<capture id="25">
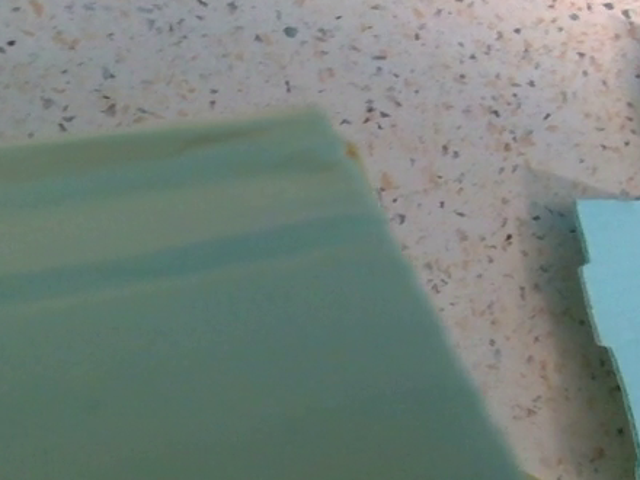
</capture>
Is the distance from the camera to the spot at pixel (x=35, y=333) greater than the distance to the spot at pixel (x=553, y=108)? no
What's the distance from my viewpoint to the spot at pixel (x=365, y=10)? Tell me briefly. About 148 mm.
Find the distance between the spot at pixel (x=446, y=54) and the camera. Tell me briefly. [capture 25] Its depth is about 154 mm.
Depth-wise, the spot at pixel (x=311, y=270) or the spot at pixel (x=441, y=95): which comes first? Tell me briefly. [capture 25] The spot at pixel (x=311, y=270) sits closer.
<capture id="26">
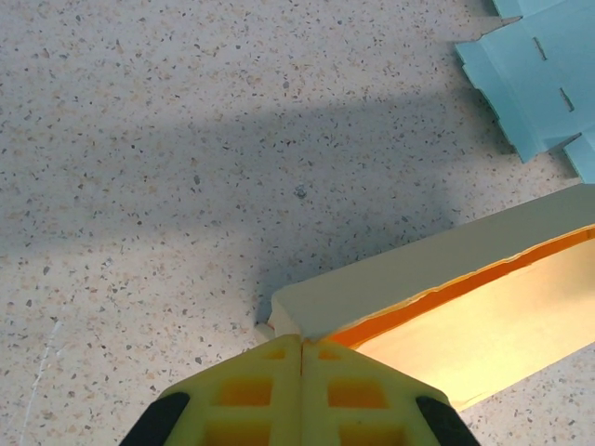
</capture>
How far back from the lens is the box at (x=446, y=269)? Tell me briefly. 105 mm.
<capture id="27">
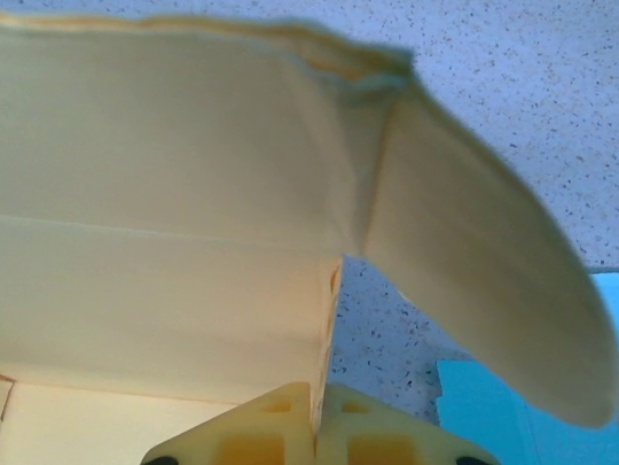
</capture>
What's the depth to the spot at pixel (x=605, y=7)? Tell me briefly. About 341 mm.
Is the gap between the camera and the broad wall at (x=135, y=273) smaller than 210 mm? yes
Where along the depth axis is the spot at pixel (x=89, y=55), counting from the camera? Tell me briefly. 61 mm from the camera.
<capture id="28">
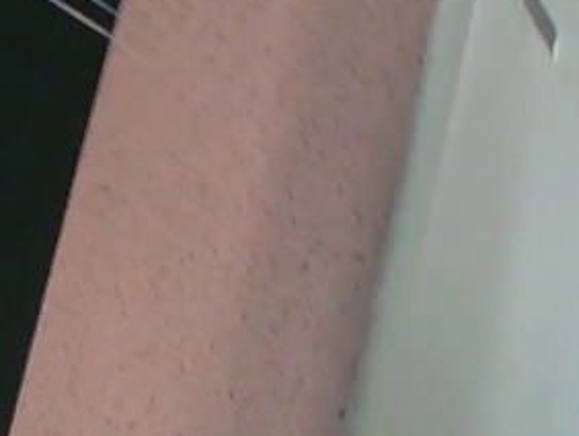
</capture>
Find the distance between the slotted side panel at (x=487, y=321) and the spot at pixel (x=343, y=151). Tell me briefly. roughly 267 mm
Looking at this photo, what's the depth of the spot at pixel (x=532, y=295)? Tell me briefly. Roughly 154 mm.
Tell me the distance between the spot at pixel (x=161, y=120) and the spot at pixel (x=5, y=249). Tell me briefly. Around 124 mm, point to point.
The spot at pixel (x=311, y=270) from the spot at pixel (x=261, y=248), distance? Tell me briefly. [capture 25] That's roughly 12 mm.
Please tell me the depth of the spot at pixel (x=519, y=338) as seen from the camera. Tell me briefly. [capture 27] That's 76 mm.
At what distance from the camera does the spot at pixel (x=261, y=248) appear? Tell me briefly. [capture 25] 121 mm from the camera.
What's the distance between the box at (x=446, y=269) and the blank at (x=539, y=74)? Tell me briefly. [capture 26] Somewhere around 259 mm.
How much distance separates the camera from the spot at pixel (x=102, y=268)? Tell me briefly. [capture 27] The camera is 104 mm from the spot at pixel (x=102, y=268).
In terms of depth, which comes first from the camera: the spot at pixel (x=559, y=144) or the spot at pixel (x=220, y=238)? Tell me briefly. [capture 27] It's the spot at pixel (x=220, y=238).
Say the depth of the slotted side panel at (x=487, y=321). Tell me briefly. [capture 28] 137 mm from the camera.
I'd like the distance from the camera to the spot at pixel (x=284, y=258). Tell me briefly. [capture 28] Depth: 400 mm.
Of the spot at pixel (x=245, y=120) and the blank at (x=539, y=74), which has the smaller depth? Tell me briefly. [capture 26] The spot at pixel (x=245, y=120) is nearer.
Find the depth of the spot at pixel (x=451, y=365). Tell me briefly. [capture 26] Depth: 116 mm.
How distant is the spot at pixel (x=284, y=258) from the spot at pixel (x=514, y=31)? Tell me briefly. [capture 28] That's roughly 266 mm.
